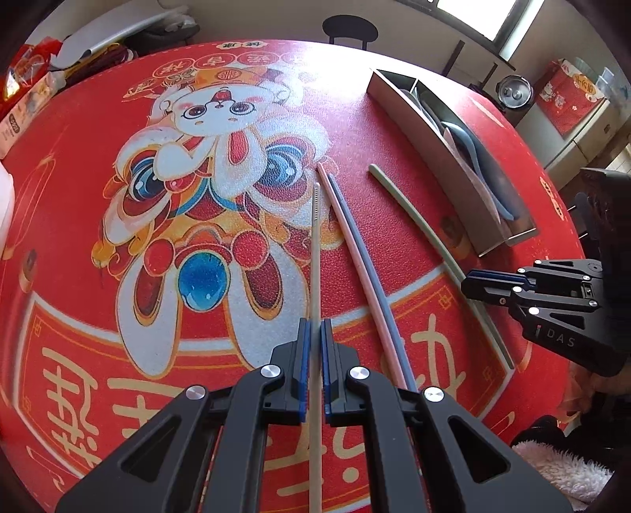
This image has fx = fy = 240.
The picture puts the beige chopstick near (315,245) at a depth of 15.0cm.
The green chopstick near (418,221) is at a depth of 19.2cm.
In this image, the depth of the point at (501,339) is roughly 16.5cm.
